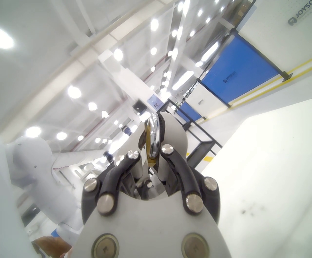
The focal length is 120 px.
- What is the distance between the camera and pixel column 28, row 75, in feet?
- 7.0 feet
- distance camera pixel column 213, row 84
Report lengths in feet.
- 9.3 feet
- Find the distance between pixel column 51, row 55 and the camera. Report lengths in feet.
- 7.4 feet
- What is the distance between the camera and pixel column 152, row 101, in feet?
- 9.5 feet
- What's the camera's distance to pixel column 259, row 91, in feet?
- 6.8 feet
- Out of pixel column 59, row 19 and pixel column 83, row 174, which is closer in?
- pixel column 59, row 19
